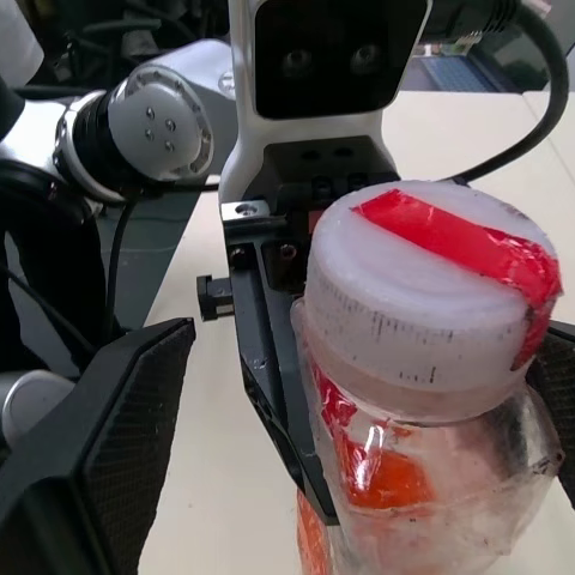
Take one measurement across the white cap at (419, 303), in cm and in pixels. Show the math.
True span ≈ 4.1 cm
Opposite edges: (394, 412), (448, 182)
Span in the image = √((448 − 394)² + (412 − 182)²) = 236 px
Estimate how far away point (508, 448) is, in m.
0.083
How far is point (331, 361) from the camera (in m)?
0.079
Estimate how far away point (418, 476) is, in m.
0.079
